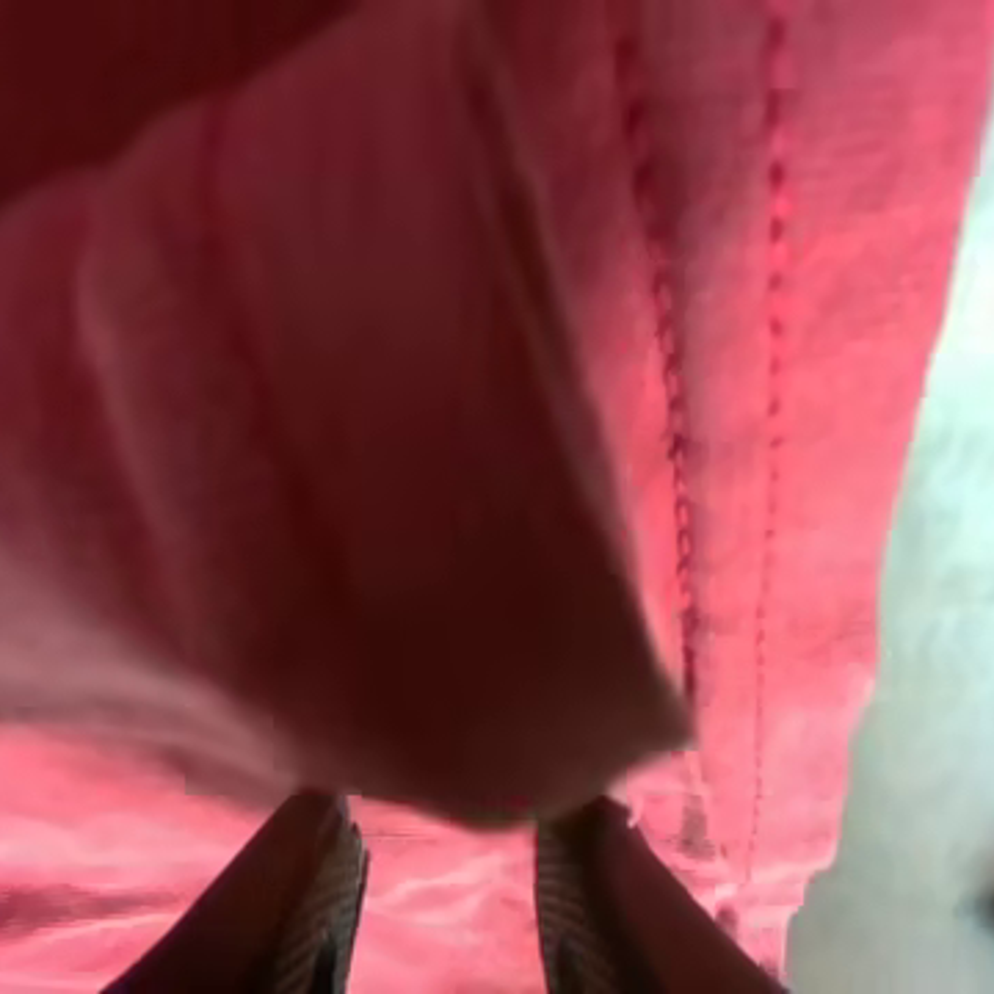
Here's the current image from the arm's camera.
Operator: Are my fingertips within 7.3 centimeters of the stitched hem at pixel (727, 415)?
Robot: Yes
